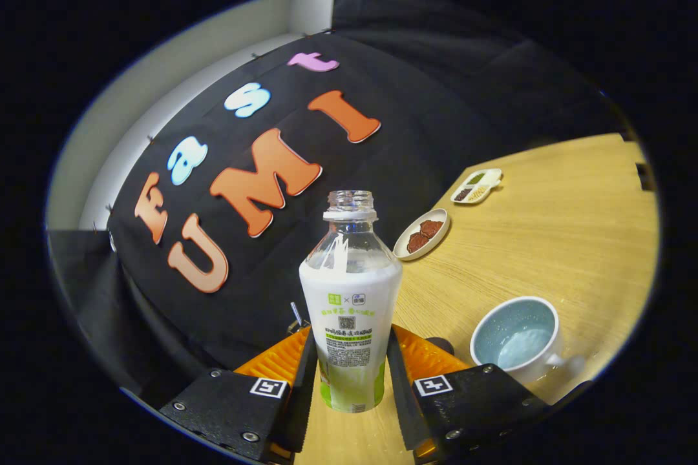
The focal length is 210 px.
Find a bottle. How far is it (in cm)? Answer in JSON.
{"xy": [350, 303], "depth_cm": 9.8}
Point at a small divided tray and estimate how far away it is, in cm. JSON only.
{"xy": [477, 185], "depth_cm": 48.4}
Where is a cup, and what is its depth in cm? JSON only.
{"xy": [516, 337], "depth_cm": 11.6}
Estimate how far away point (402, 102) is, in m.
0.663
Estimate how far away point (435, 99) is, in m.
0.672
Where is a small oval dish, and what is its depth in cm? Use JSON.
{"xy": [422, 234], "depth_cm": 51.3}
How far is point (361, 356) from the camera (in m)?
0.108
